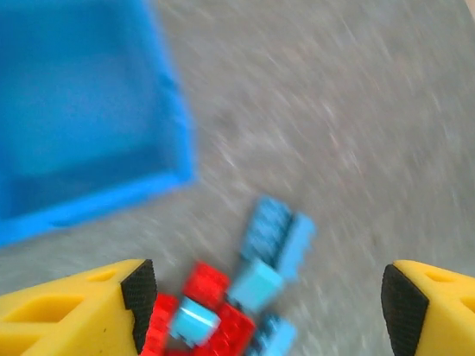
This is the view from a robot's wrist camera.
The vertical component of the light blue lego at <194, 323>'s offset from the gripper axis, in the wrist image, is 18.9cm down.
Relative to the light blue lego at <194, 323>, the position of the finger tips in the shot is higher.
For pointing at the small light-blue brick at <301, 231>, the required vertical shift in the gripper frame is down.
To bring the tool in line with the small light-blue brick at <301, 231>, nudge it right.
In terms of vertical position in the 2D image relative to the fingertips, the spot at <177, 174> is further up.
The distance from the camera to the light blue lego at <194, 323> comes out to 29.0cm.
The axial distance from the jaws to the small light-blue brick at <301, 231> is 20.3cm.
